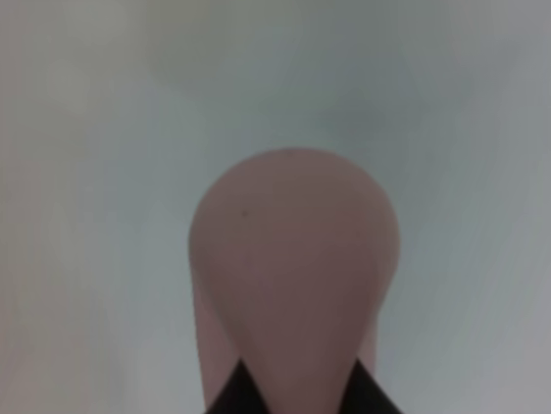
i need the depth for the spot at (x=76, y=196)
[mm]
287mm

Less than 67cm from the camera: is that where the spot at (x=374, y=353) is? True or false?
True

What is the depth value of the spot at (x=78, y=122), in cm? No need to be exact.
28cm

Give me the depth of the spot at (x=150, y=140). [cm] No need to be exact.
28cm

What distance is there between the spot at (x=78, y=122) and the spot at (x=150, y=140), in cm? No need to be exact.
3cm

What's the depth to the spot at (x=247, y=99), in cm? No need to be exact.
27cm

